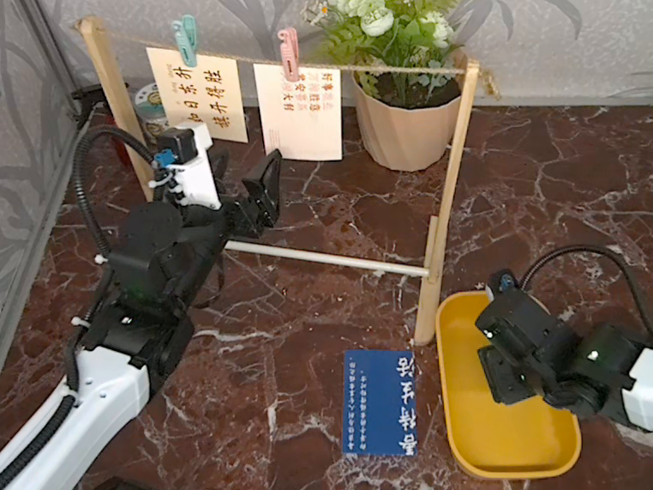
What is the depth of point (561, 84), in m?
1.246
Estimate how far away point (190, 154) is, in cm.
63.9
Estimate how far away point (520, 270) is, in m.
0.996
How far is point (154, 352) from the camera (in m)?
0.566
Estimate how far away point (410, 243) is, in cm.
102.7
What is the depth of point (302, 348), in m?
0.921
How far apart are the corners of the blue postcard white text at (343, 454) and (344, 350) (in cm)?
13.6
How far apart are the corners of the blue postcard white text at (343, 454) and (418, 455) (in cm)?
9.9
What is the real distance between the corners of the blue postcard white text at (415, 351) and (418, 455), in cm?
13.6
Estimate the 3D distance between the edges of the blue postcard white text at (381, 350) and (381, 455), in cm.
13.8
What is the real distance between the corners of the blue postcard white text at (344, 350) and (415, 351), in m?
0.102
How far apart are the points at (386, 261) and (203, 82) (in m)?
0.446
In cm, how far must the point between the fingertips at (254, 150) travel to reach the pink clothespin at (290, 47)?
16.1
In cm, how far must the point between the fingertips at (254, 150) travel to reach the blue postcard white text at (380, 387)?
38.6
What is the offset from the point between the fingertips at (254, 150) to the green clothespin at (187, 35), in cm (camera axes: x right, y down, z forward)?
-5.4, -11.7, -9.9
